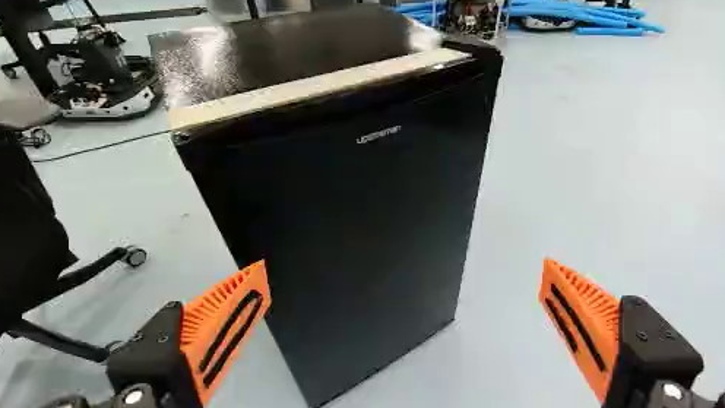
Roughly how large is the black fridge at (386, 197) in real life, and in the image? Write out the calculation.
Real size ≈ 83.7 cm
Edge pixels: (293, 15), (450, 321)
Size in pixels = √((450 - 293)² + (321 - 15)²) = 344 px
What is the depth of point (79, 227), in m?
1.360
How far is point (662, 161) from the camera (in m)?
1.712
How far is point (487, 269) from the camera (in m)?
1.206
